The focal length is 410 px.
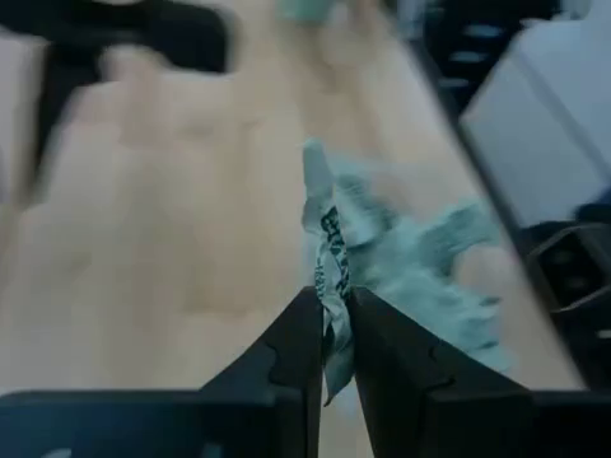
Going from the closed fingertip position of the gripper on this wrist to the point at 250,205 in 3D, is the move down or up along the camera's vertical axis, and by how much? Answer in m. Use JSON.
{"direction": "up", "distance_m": 0.035}

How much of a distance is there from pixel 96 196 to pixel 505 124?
2.12m

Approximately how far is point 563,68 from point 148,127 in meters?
2.68

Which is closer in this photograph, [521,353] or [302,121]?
[521,353]

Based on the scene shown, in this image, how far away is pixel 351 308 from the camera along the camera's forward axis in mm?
104

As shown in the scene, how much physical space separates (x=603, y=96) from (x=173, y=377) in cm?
257.8

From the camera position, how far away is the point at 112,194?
244 millimetres

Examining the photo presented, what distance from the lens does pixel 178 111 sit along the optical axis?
299mm

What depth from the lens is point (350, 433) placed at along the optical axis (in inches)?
7.78

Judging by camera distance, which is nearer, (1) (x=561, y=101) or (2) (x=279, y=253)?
(2) (x=279, y=253)

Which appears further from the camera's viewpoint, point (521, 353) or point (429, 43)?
point (429, 43)

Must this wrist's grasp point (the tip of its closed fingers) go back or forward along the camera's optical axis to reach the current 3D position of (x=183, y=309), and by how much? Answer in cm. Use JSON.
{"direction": "forward", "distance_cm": 10.4}

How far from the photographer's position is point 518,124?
2.02m

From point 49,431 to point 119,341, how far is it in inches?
7.05

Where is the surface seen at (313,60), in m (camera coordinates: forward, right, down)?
(0.380, 0.007, -0.155)

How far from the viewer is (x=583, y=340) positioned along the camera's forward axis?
258 mm

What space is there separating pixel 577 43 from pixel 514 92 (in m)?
0.44

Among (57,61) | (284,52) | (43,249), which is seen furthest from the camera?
(284,52)

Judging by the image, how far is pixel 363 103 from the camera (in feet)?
1.18

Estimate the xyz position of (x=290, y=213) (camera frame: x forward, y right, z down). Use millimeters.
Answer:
(269, -10, -10)

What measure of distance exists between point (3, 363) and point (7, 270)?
49 mm

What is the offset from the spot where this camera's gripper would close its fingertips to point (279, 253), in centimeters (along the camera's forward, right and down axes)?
(13.9, -2.4, -0.5)

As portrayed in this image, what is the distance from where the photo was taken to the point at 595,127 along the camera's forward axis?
2.10 m

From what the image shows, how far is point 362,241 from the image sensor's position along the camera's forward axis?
8.37 inches

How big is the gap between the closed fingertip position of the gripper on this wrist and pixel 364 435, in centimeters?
12.2

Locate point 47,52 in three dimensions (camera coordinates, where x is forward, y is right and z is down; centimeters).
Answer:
(16.1, -10.3, -7.0)

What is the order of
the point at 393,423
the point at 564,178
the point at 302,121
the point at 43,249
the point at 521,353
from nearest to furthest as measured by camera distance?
the point at 393,423 < the point at 43,249 < the point at 521,353 < the point at 302,121 < the point at 564,178
